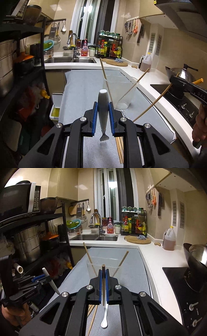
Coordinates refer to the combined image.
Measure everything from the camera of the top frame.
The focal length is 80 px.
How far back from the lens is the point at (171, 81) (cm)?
About 13.8 cm.
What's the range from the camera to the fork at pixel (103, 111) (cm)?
11.6 cm, roughly.
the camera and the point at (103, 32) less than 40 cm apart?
no
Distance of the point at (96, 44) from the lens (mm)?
Approximately 1179 mm.
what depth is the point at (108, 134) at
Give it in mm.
Approximately 243 mm.
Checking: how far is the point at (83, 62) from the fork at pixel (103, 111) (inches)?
It comes to 42.5 in.
